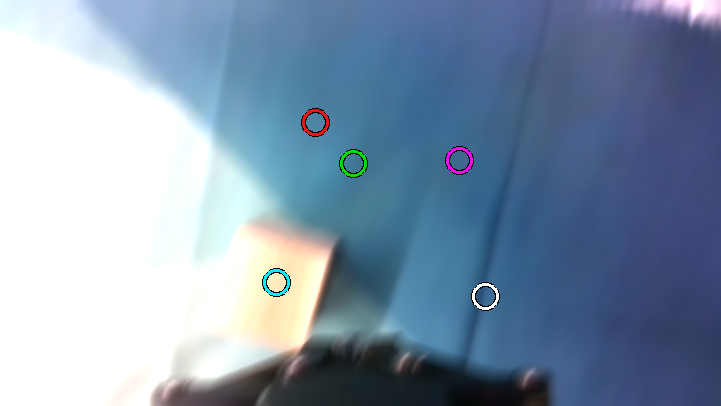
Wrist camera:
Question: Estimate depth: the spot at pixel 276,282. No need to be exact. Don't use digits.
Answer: thirty-three centimetres

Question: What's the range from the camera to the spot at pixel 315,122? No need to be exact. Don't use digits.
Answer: thirty-eight centimetres

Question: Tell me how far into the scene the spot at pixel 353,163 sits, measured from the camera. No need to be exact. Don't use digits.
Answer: thirty-eight centimetres

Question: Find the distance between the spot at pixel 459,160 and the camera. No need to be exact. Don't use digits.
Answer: thirty-eight centimetres

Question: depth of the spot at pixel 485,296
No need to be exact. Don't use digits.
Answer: thirty-nine centimetres

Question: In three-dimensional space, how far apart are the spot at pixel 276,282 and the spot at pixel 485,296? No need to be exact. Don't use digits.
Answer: fifteen centimetres

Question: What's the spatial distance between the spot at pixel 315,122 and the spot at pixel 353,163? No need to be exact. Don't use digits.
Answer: four centimetres

